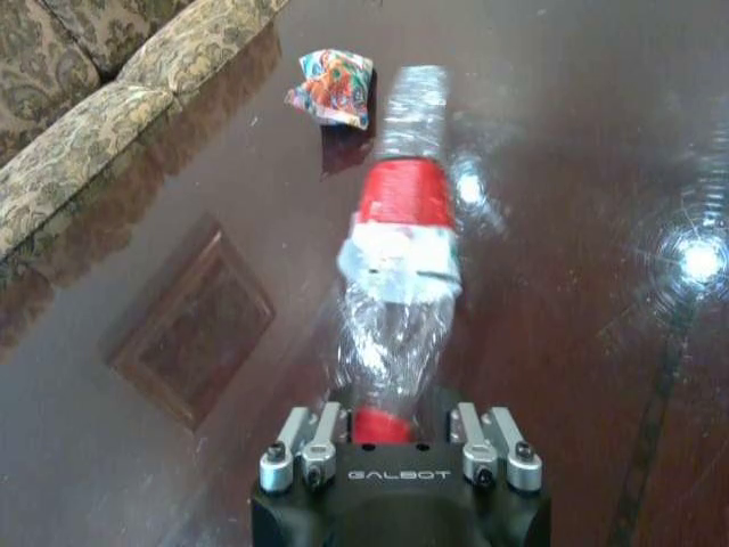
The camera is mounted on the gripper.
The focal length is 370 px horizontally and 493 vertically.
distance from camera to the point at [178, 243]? 427 millimeters.
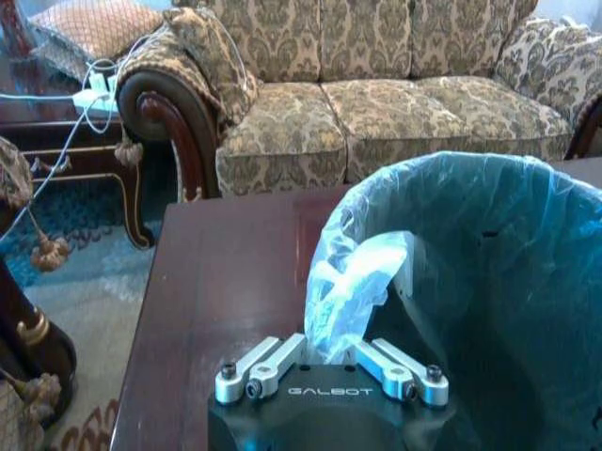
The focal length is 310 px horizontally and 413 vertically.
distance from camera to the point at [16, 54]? 1499 millimeters.
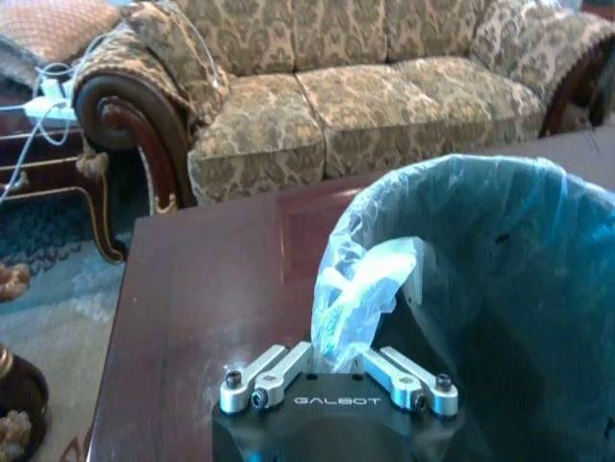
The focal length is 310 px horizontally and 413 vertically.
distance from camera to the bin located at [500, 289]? 285 millimeters.
